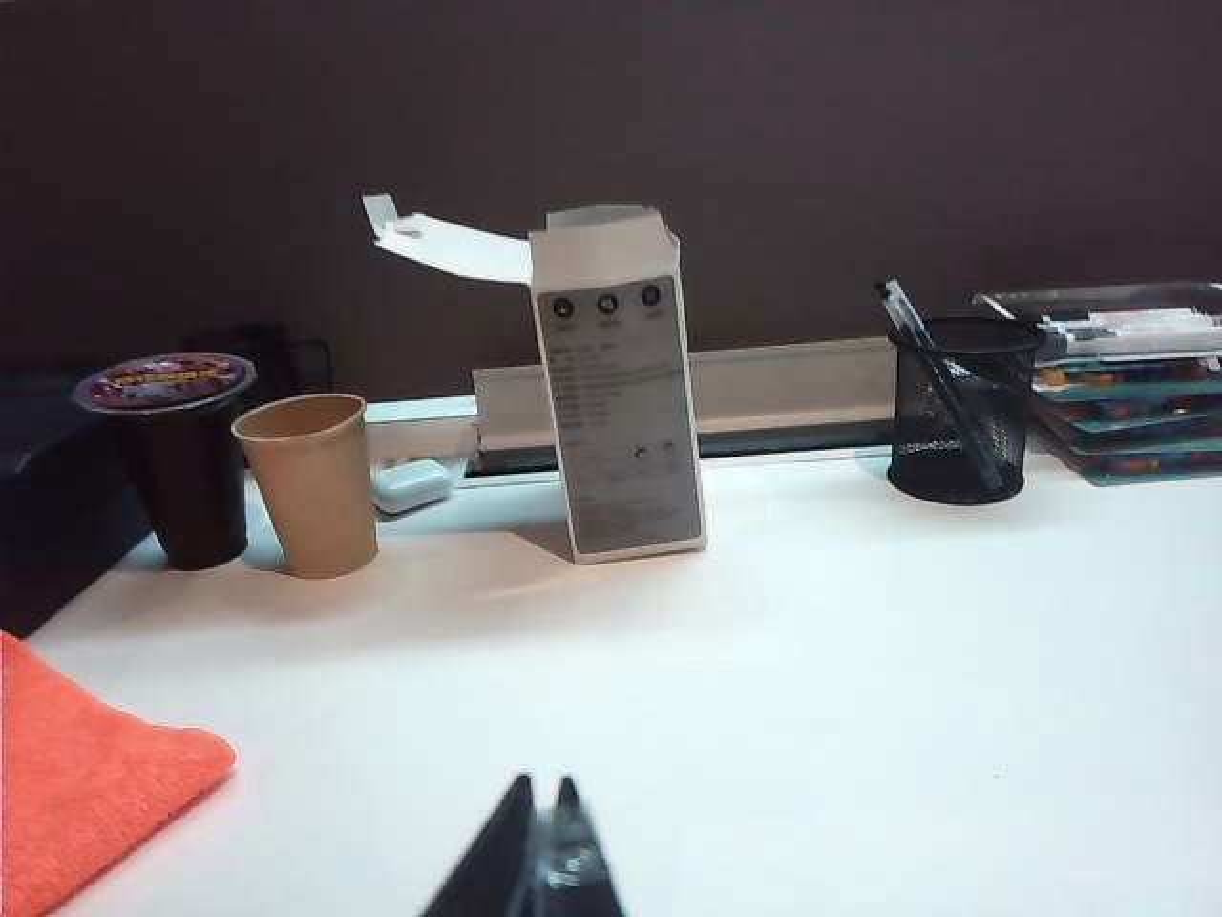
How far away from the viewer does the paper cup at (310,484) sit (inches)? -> around 19.3 in
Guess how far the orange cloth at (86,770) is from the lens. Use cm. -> around 35.9 cm
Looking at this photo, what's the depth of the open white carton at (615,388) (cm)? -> around 46.7 cm
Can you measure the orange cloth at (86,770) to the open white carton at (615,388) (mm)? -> around 294 mm
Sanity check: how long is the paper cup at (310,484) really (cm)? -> around 11.2 cm
